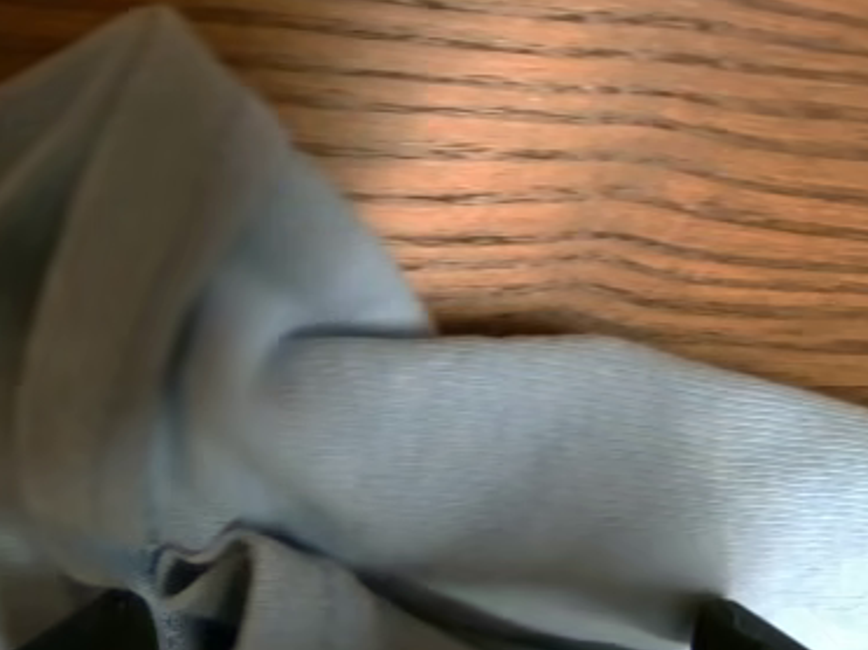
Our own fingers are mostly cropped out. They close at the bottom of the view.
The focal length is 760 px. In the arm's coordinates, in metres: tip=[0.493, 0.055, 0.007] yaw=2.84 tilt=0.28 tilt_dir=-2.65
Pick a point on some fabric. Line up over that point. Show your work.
Fabric: at (66, 361)
Where the gripper would land: (410, 589)
Offset right in the picture ≈ -0.041 m
Offset up in the picture ≈ 0.034 m
Picture right, in the arm's axes = (cos(yaw), sin(yaw)) = (cos(2.84), sin(2.84)) = (-0.955, 0.297)
Picture up, in the arm's axes = (-sin(yaw), cos(yaw)) = (-0.297, -0.955)
Move = offset right × picture right + offset up × picture up = -0.041 × (-0.955, 0.297) + 0.034 × (-0.297, -0.955) = (0.029, -0.045) m
New position = tip + move = (0.493, 0.055) + (0.029, -0.045) = (0.522, 0.010) m
Length of the move = √(0.029² + (-0.045)²) = 0.054 m
Lined up before the move (within 0.02 m)? 0.054 ≥ 0.02, so no
